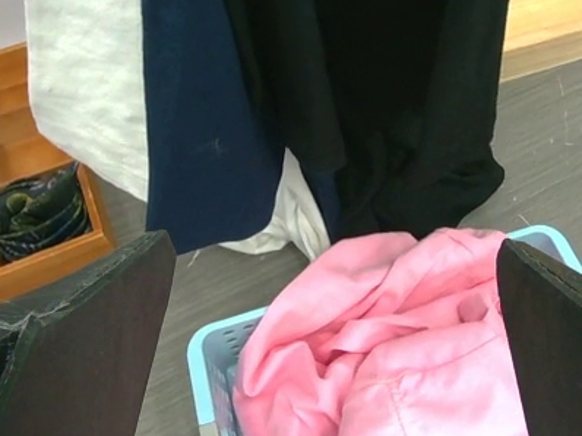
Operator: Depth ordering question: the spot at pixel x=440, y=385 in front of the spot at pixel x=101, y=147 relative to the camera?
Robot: no
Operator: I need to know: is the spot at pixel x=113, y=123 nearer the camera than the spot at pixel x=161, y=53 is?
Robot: no
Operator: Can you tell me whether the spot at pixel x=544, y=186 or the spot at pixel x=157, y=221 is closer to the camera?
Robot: the spot at pixel x=157, y=221
